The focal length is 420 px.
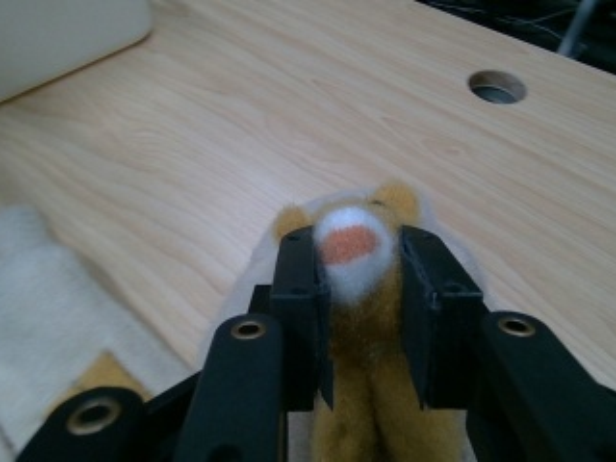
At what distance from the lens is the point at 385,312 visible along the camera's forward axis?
0.09 meters

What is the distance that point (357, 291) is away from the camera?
8.9 centimetres

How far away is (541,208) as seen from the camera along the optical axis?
10.68 inches

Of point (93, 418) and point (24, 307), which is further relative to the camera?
point (24, 307)

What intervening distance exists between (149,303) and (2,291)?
0.08 m

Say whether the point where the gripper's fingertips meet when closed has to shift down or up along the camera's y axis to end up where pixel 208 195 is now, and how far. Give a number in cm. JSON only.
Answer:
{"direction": "up", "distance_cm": 3.0}

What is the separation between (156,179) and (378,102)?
18.3cm

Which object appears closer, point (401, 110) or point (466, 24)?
point (401, 110)

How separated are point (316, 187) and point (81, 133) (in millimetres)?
188

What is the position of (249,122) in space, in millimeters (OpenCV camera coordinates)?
(-46, -85, 329)

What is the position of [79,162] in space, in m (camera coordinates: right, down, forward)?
(-0.164, -0.049, 0.304)

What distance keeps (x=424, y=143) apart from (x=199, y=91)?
191 mm

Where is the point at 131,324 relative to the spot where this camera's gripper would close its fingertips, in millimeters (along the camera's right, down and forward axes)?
(-106, 43, 112)

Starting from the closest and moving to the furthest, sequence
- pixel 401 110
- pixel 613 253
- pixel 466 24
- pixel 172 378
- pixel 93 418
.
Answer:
pixel 93 418 < pixel 172 378 < pixel 613 253 < pixel 401 110 < pixel 466 24

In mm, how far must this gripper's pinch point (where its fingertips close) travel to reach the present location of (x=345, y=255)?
22

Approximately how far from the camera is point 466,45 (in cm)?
39.2

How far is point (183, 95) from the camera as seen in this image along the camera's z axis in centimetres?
35.1

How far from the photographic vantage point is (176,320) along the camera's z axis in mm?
229

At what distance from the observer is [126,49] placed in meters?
0.39

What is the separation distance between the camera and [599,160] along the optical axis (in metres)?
0.30

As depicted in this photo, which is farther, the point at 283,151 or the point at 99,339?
the point at 283,151

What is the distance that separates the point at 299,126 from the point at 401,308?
10.07 inches

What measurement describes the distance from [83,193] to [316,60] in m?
0.23

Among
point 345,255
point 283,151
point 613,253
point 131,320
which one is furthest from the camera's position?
point 283,151

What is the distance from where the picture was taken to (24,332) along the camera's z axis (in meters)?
0.23

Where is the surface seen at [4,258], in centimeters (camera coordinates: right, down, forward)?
(-17.7, 1.6, 24.8)

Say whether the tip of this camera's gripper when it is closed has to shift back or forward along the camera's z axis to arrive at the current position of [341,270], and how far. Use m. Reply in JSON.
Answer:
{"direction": "back", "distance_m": 0.023}
